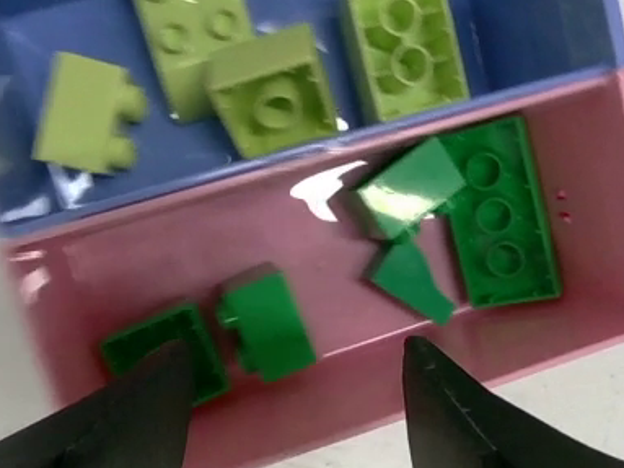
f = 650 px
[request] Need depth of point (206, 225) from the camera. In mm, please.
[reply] 227 mm
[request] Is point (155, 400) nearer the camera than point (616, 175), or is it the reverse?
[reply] point (155, 400)
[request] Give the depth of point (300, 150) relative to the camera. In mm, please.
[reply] 162 mm
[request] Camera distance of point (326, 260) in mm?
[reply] 234 mm
